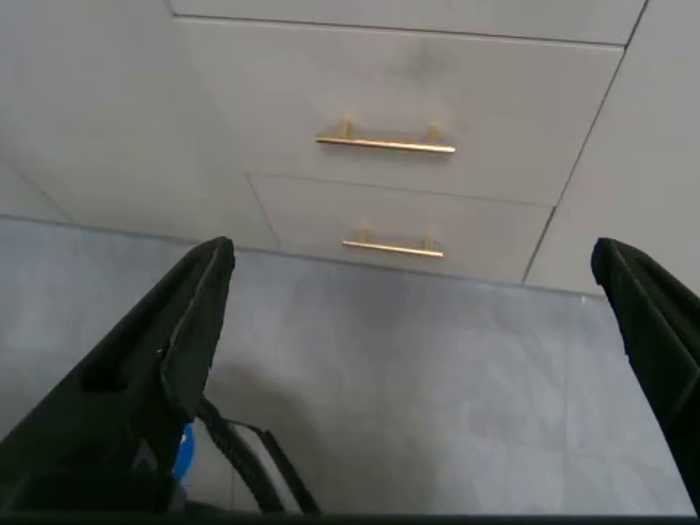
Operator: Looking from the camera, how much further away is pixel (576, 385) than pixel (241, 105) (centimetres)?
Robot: About 21.9 centimetres.
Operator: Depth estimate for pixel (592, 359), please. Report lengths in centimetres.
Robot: Roughly 76.4 centimetres.
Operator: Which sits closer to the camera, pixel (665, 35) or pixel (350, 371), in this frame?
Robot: It looks like pixel (665, 35) is nearer.
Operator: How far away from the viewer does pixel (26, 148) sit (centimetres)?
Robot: 72.7 centimetres.
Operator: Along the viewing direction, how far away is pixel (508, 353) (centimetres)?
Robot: Estimated at 78.7 centimetres.
